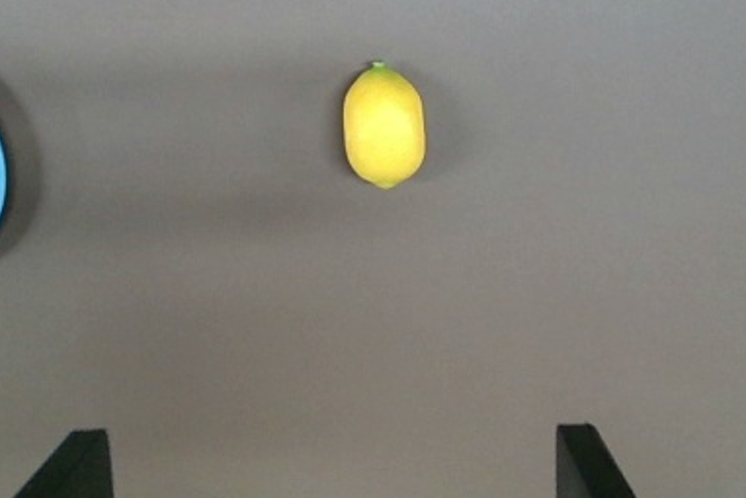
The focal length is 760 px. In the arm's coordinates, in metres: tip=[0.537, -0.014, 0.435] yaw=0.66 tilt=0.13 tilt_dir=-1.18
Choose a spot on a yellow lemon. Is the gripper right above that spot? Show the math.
Yellow lemon: at (383, 110)
Going straight down, the gripper lands at: (382, 118)
Error right in the picture ≈ 0.001 m
Error up in the picture ≈ 0.006 m
Picture right, in the arm's axes = (cos(yaw), sin(yaw)) = (cos(0.66), sin(0.66)) = (0.790, 0.613)
Picture up, in the arm's axes = (-sin(yaw), cos(yaw)) = (-0.613, 0.790)
Move = error right · picture right + error up · picture up = 0.001 · (0.790, 0.613) + 0.006 · (-0.613, 0.790) = (-0.003, 0.005) m
New position = tip + move = (0.537, -0.014) + (-0.003, 0.005) = (0.534, -0.009) m
Length of the move = √((-0.003)² + 0.005²) = 0.006 m
Lined up (within 0.02 m)? 0.006 < 0.02, so yes
